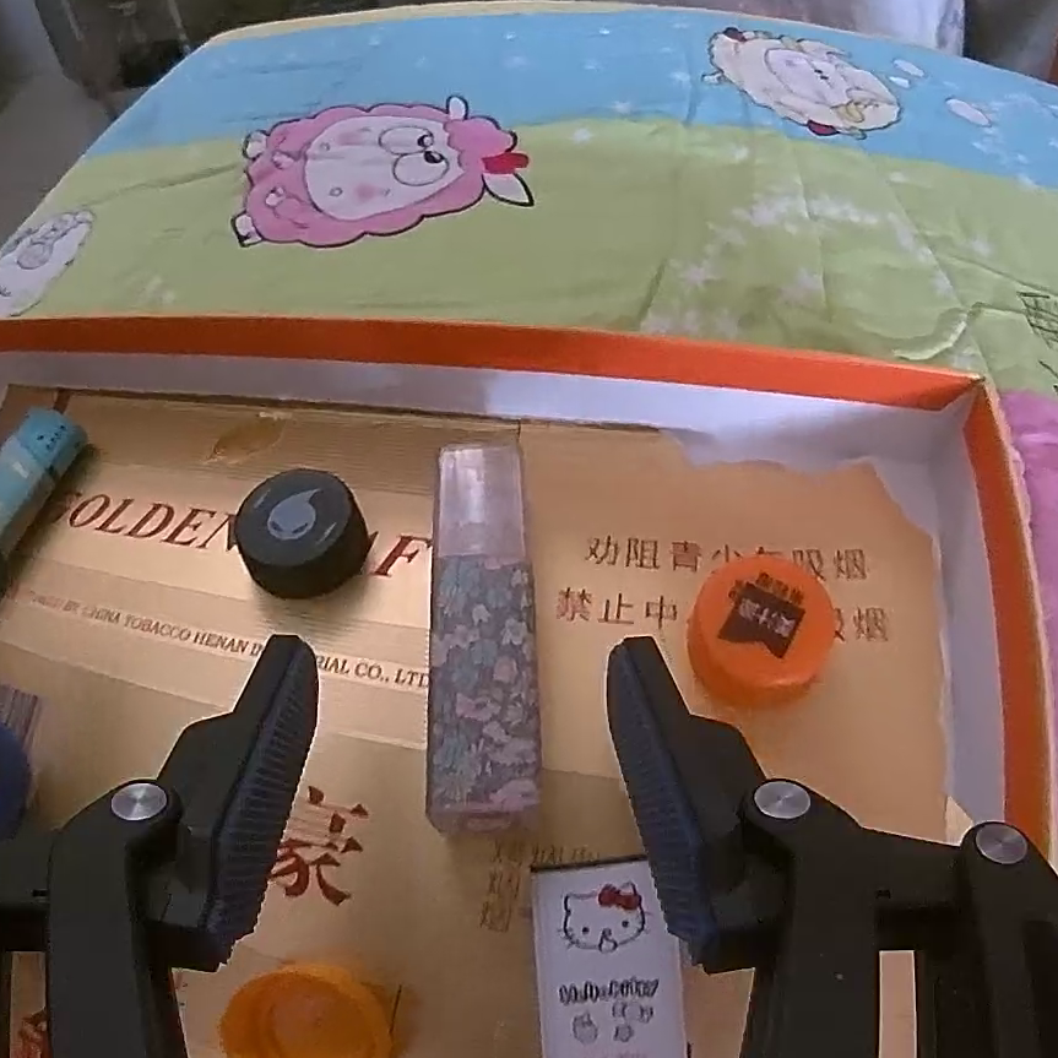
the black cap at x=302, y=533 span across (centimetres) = 3
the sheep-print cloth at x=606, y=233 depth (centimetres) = 24
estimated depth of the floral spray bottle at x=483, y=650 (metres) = 0.13
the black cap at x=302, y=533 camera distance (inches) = 6
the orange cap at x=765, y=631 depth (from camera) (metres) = 0.14
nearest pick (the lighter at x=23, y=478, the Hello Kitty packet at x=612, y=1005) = Hello Kitty packet
